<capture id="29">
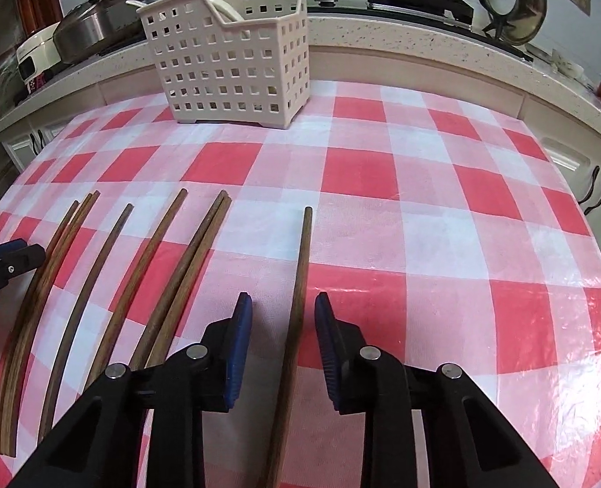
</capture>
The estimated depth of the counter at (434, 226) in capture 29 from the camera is 6 inches.
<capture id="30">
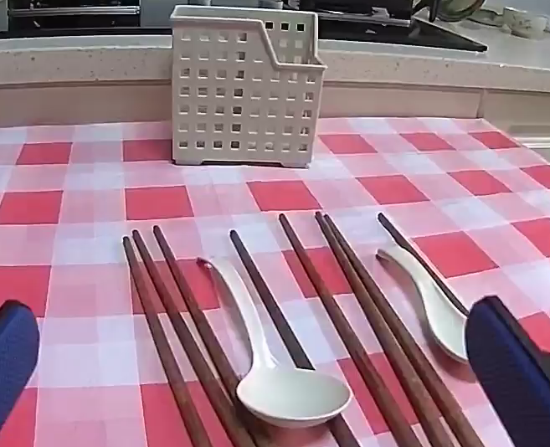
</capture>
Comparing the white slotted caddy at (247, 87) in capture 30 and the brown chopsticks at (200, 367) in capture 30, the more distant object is the white slotted caddy.
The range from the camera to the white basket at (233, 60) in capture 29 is 7 inches.
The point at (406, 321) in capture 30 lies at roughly 13 inches from the camera.
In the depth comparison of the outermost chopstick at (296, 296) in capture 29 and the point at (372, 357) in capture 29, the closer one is the point at (372, 357) in capture 29.
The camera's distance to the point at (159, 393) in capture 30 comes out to 10 inches.
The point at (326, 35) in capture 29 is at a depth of 10 inches.
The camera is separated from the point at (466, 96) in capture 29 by 11 inches.
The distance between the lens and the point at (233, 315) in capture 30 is 13 inches.
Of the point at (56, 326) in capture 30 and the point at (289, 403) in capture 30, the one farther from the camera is the point at (56, 326) in capture 30.
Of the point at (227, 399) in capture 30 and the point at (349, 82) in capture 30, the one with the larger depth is the point at (349, 82) in capture 30.
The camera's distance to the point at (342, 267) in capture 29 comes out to 6 inches.
